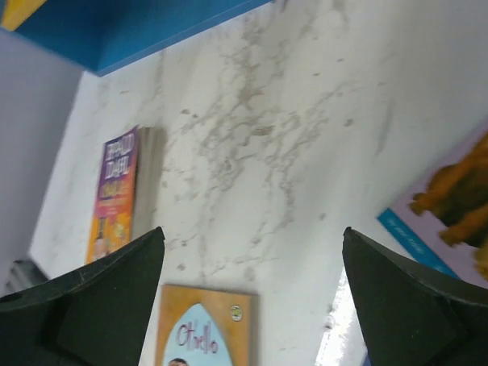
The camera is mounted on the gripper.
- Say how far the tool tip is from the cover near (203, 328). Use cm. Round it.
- 19 centimeters
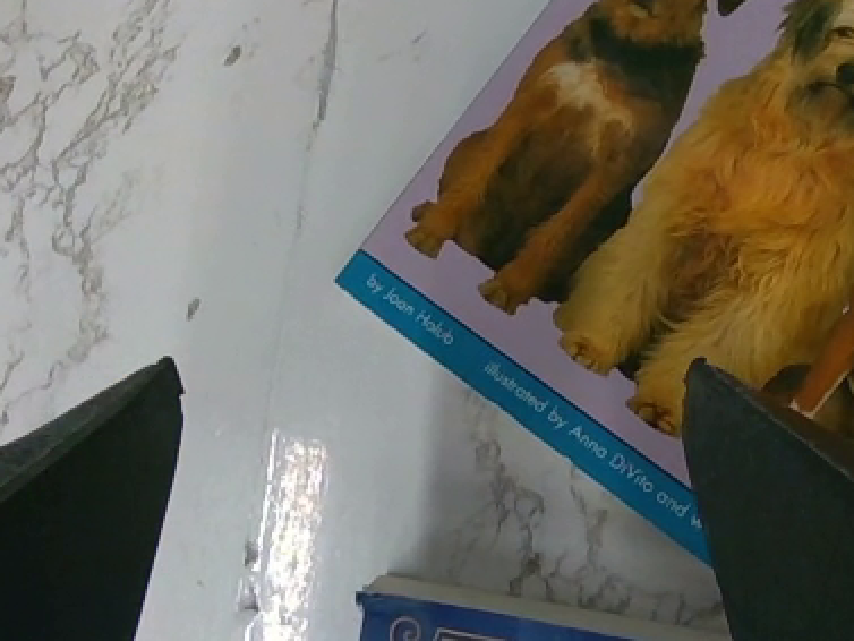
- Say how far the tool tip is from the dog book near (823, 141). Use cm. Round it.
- 14 centimeters
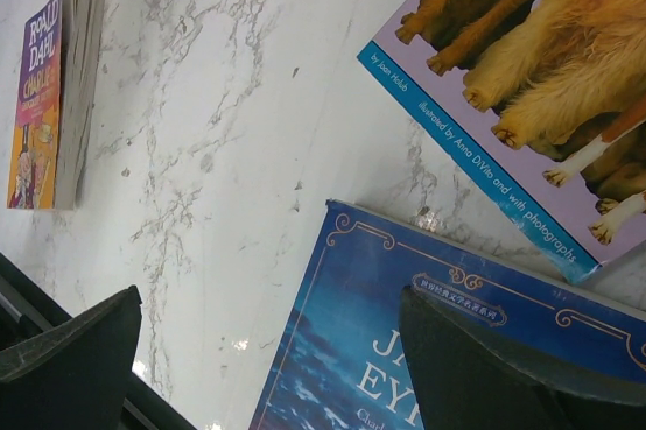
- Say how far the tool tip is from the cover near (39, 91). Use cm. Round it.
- 39 centimeters
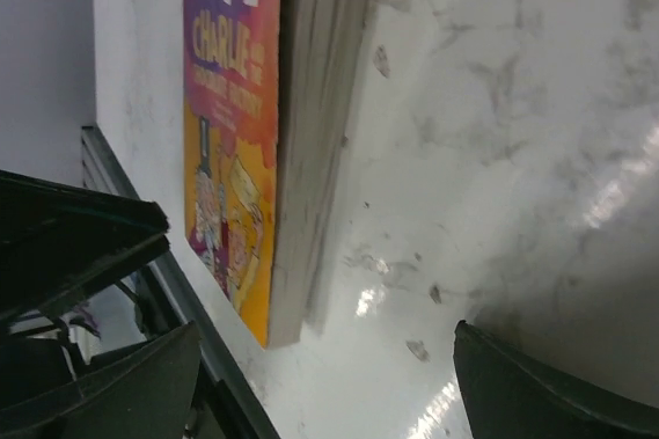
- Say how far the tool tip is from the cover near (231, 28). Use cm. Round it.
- 13 centimeters
